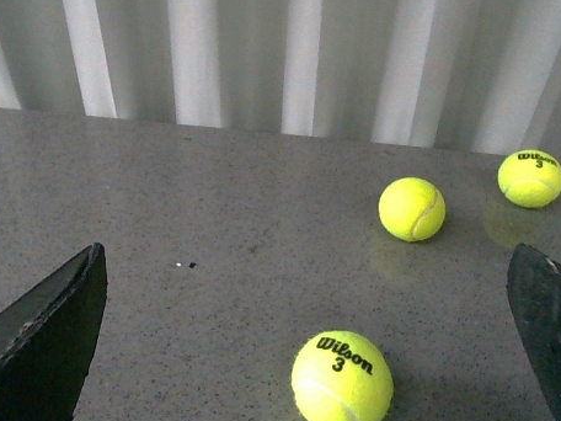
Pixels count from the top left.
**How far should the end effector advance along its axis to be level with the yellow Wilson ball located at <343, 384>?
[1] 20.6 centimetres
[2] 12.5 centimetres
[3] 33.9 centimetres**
[2] 12.5 centimetres

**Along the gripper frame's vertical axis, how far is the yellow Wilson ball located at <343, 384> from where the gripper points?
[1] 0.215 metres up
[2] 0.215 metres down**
[2] 0.215 metres down

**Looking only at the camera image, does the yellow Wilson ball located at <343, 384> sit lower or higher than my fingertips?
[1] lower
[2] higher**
[1] lower

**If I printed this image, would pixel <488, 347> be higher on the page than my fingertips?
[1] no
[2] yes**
[1] no

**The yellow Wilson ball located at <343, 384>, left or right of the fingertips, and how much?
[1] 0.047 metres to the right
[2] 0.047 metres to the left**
[1] 0.047 metres to the right

